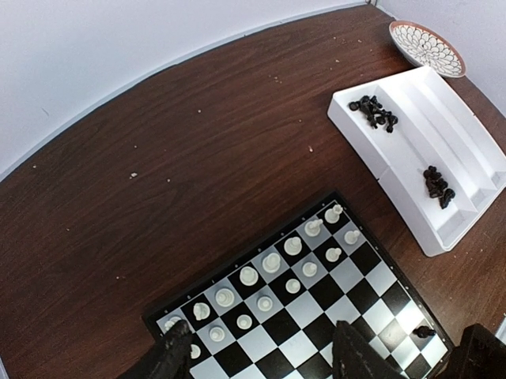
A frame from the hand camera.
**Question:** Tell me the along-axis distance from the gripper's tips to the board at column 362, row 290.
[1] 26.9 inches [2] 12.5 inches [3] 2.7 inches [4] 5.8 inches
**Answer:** 4

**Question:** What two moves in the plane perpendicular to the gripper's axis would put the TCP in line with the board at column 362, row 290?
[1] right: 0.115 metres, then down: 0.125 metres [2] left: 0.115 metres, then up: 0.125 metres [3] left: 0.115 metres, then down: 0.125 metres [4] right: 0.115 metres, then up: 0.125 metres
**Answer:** 1

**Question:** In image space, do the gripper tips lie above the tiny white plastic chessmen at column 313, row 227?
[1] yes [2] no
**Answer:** 2

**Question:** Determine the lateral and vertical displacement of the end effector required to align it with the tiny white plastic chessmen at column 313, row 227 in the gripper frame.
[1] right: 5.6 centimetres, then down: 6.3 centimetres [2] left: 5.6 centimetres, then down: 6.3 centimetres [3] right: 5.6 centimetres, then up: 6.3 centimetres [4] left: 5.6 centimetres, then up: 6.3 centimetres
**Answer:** 1

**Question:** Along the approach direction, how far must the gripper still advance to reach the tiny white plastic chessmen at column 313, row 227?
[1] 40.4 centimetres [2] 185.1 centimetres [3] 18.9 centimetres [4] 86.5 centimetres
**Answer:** 3

